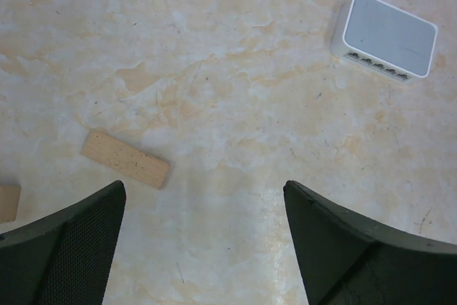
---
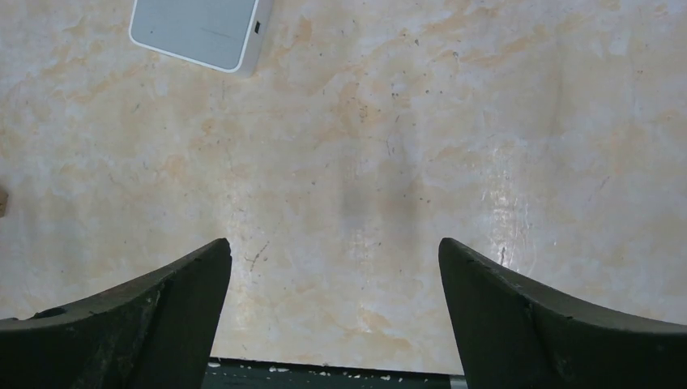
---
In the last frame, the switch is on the left.
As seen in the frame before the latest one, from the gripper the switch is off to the right.
